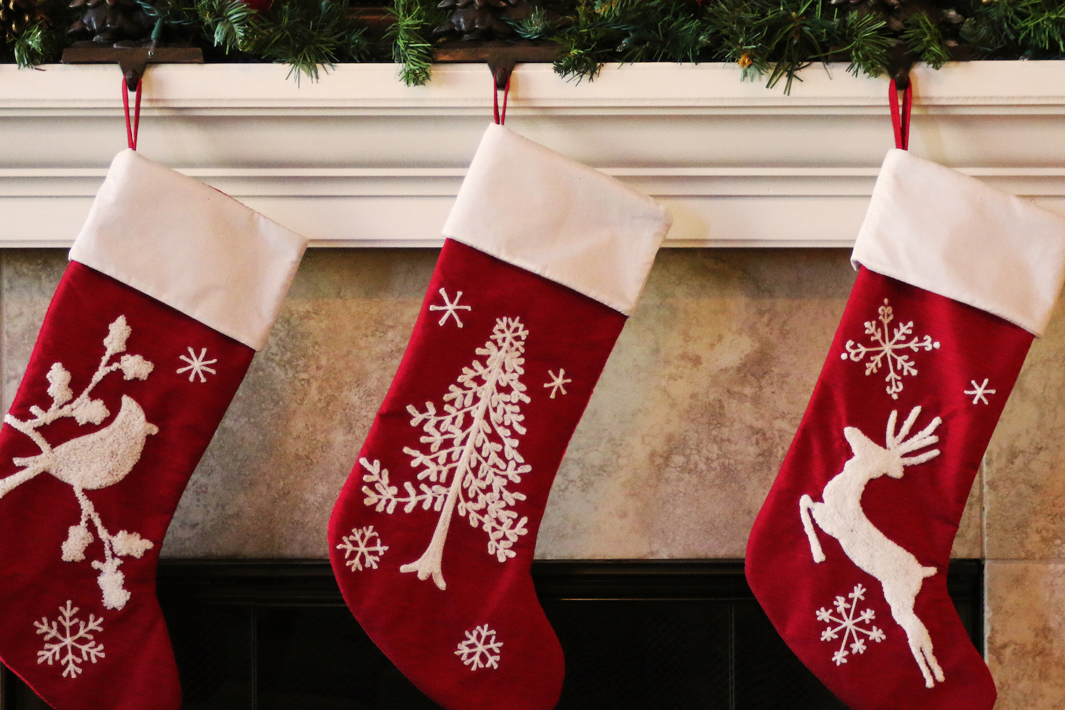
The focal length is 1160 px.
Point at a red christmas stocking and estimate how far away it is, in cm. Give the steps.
Pixel: (491, 429)
Endpoints: (426, 691), (555, 155)
Size in the image = √((555 − 426)² + (691 − 155)²) = 551 px
True size ≈ 43.7 cm
Distance = focal length × true size ÷ size in the image = 1160 × 43.7 ÷ 551 = 92.0 cm
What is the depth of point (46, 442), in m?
0.906
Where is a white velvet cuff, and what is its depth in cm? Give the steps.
Pixel: (191, 247)
Endpoints: (96, 199), (282, 296)
Size in the image = √((282 − 96)² + (296 − 199)²) = 210 px
True size ≈ 16.6 cm
Distance = focal length × true size ÷ size in the image = 1160 × 16.6 ÷ 210 = 91.7 cm
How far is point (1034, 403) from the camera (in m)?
1.011
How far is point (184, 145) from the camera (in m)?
0.959
